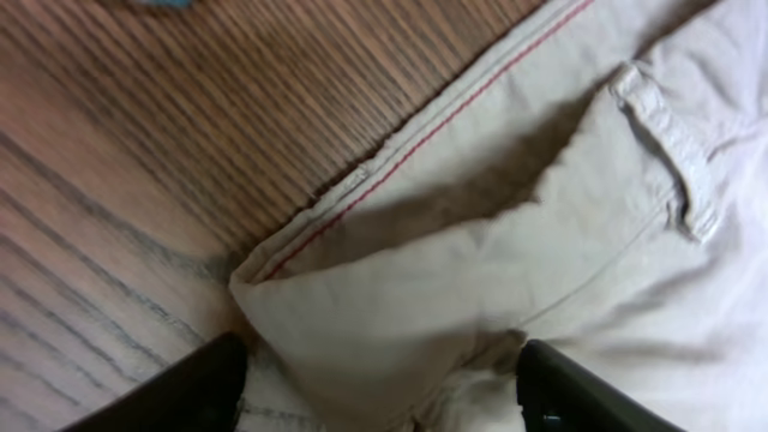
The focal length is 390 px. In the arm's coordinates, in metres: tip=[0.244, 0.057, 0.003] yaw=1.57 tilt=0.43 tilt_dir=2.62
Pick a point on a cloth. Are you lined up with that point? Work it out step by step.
Cloth: at (598, 252)
Spot straight below the gripper: (376, 346)
Gap right in the image: about 0.064 m
Gap up in the image: about 0.022 m
Image right, in the arm's axes = (cos(yaw), sin(yaw)) = (cos(1.57), sin(1.57)) = (0.001, 1.000)
Image up, in the arm's axes = (-sin(yaw), cos(yaw)) = (-1.000, 0.001)
Move = gap right * image right + gap up * image up = 0.064 * (0.001, 1.000) + 0.022 * (-1.000, 0.001) = (-0.022, 0.064) m
Goal = tip + move = (0.244, 0.057) + (-0.022, 0.064) = (0.222, 0.121) m
Length of the move = sqrt((-0.022)^2 + 0.064^2) = 0.068 m
Lined up (within 0.02 m)? 0.068 >= 0.02, so no
